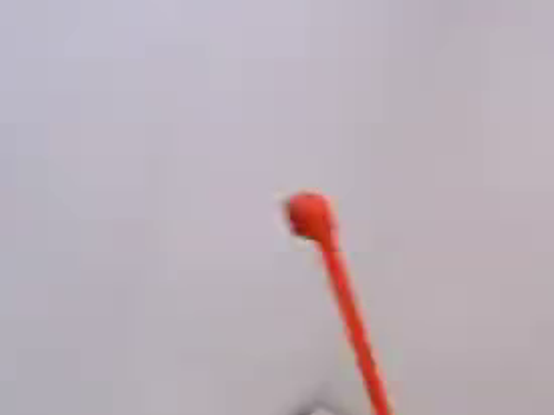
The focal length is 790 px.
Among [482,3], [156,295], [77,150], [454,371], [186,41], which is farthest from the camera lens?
[454,371]

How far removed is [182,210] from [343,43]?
23.8 centimetres

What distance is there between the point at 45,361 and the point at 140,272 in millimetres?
98

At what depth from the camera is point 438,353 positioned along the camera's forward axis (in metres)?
1.00

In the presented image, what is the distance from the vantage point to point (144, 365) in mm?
682

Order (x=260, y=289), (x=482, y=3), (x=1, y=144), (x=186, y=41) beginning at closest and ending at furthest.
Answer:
(x=1, y=144) < (x=186, y=41) < (x=260, y=289) < (x=482, y=3)

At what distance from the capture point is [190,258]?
2.246 feet

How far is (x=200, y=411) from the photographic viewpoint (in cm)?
79.7

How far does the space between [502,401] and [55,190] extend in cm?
65.4

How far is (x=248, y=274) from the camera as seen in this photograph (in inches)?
30.84

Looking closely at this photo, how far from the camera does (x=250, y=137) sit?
2.273ft

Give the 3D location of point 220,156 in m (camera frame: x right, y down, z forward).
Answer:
(-0.043, -0.040, 0.668)

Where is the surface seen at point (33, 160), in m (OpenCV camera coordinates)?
(-0.141, -0.026, 0.505)

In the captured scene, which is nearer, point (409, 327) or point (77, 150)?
point (77, 150)

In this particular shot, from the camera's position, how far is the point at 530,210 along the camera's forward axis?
0.91 metres

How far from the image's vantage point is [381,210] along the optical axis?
3.307 ft

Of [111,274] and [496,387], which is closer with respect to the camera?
[111,274]

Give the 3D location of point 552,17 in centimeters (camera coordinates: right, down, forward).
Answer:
(30.5, -21.2, 87.0)

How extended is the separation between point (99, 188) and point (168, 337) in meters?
0.19

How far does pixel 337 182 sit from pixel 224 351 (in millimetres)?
222

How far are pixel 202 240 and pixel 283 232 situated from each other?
5.39 inches

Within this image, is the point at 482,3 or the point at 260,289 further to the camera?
the point at 482,3

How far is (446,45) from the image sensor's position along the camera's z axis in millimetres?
941
